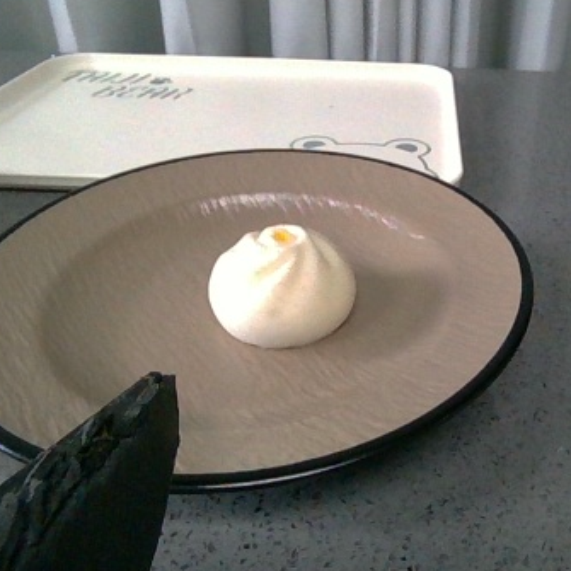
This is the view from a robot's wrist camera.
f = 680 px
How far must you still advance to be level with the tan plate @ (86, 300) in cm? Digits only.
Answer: 15.4
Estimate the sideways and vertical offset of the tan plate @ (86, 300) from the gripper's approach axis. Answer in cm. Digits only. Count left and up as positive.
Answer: (13.2, -9.1)
